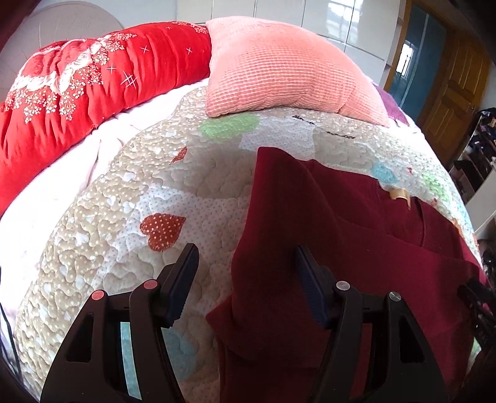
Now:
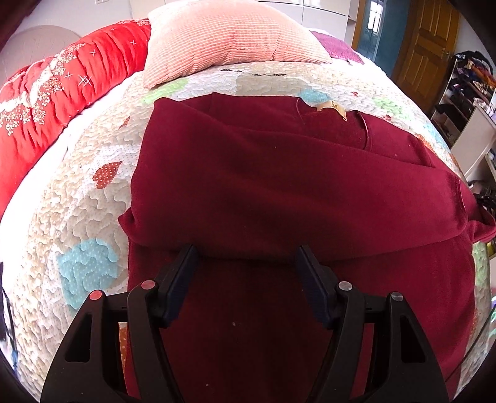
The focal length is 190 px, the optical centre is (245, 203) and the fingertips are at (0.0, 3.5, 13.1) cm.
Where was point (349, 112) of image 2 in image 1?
[411, 200]
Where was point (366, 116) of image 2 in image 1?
[422, 204]
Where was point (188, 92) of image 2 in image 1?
[262, 138]
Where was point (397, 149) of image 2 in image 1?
[442, 243]
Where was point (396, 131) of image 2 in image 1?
[441, 221]
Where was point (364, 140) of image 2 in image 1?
[422, 234]
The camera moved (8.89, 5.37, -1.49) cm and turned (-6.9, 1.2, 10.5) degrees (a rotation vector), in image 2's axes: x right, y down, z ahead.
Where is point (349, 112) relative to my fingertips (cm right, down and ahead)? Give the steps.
Match in image 1: (411, 200)
Lens distortion: too large to triangulate
Depth ≈ 22.0 cm
Right of the camera ≈ 14.9 cm
Down from the camera ≈ -12.9 cm
From the fingertips = (right, down, depth) − fingertips = (14.9, -12.9, 22.0) − (0.0, 3.5, 13.1) = (14.9, -16.4, 8.9) cm
Between the fingers? no
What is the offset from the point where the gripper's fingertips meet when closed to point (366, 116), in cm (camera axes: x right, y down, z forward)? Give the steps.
Match in image 1: (422, 204)
Lens distortion: too large to triangulate
Depth ≈ 20.9 cm
Right of the camera ≈ 17.1 cm
Down from the camera ≈ -12.4 cm
From the fingertips = (right, down, depth) − fingertips = (17.1, -12.4, 20.9) − (0.0, 3.5, 13.1) = (17.1, -15.9, 7.8) cm
Between the fingers? no
